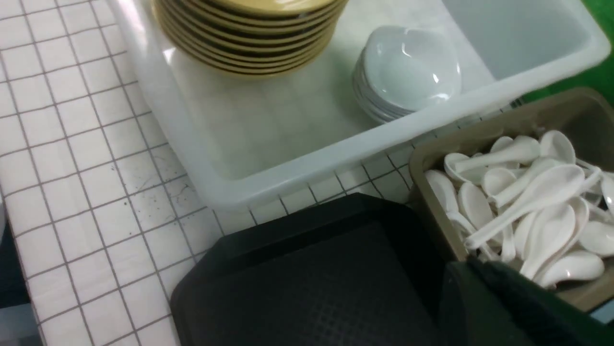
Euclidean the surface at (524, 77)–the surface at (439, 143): 0.117 m
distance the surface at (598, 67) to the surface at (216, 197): 0.519 m
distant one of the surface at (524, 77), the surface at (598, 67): the surface at (598, 67)
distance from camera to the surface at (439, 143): 0.502 m
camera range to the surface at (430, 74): 0.555 m
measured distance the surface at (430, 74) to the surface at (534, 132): 0.165 m
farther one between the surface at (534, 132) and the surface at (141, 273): the surface at (534, 132)
